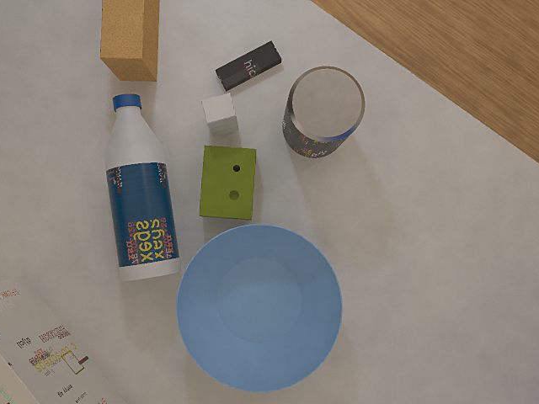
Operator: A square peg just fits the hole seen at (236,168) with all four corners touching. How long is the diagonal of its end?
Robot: about 0.8cm
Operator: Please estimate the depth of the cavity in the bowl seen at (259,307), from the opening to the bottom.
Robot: about 5.1cm
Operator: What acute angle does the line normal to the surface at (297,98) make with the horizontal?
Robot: about 89°
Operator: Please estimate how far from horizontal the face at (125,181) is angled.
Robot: about 10°
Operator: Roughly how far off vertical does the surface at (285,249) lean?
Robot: about 43°
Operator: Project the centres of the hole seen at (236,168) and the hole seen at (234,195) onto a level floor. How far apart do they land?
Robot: about 2.9cm
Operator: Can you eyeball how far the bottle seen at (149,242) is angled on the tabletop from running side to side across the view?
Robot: about 81°
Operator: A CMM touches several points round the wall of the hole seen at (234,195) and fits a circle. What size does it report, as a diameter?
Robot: about 1.1cm
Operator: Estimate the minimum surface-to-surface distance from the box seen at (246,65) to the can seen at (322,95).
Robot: about 4.9cm
